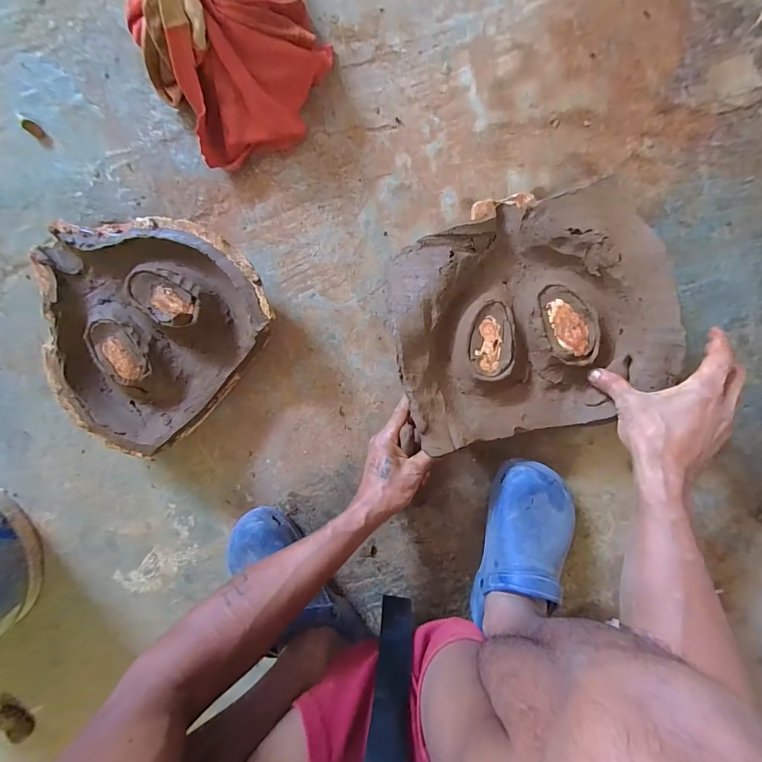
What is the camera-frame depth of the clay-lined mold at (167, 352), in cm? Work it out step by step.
Opposite edges: (43, 316), (273, 316)
Physical span across the line of sight ≈ 28.8 cm
Span in pixels = 273 - 43 = 230 px
Focal length ≈ 360 px
Depth = focal length × physical span / span in pixels = 360 × 28.8 / 230 = 45.1 cm
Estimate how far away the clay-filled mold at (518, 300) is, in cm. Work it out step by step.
Opposite edges: (395, 347), (676, 284)
Physical span across the line of sight ≈ 33.0 cm
Span in pixels = √((676 - 395)² + (347 - 284)²) = 288 px
Depth = focal length × physical span / span in pixels = 360 × 33.0 / 288 = 41.2 cm
